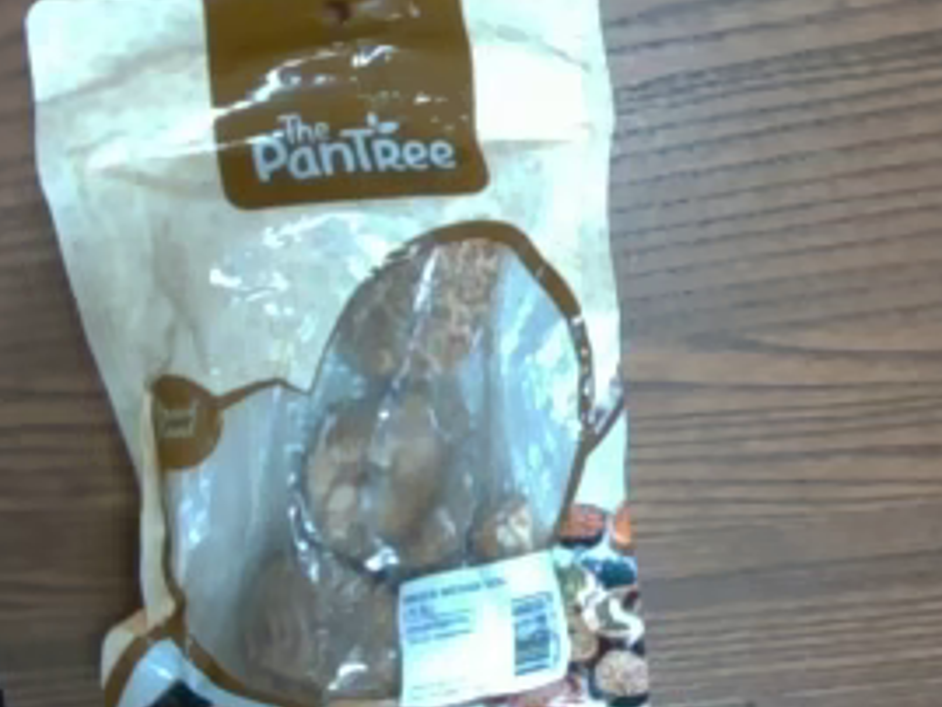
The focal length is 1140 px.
Give me the width of the printed white label located at [485, 614], please. Answer in centimetres. Roughly is fine.
5

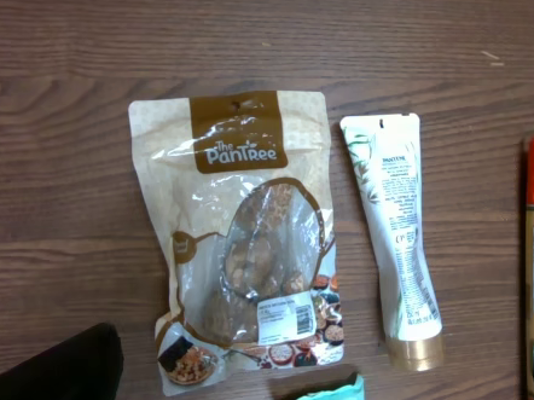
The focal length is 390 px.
Give me the width of the package located at [230, 151], please. Answer in centimetres. Roughly is fine.
13

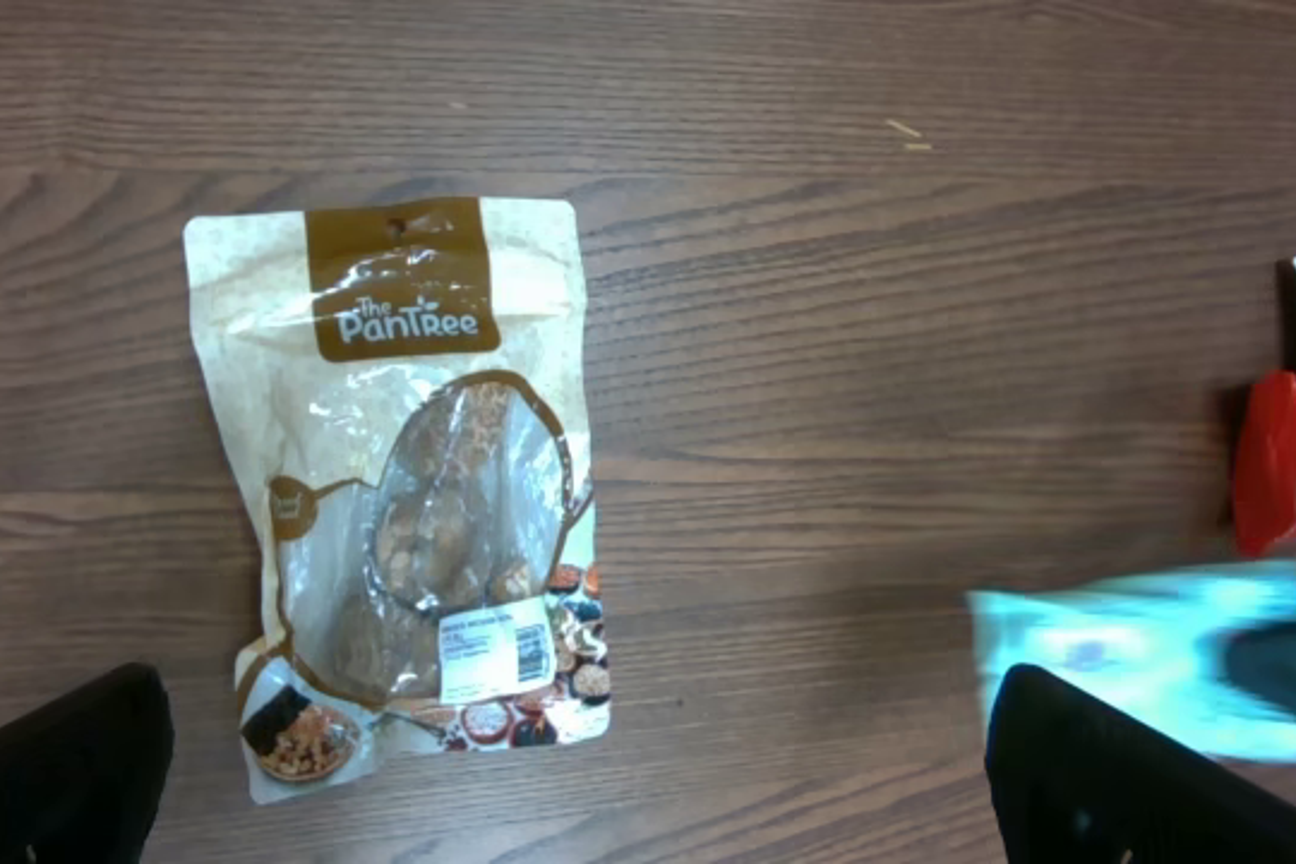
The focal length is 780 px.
Give me the width of the bag located at [390, 315], please. Answer in centimetres. Roughly is fine.
13

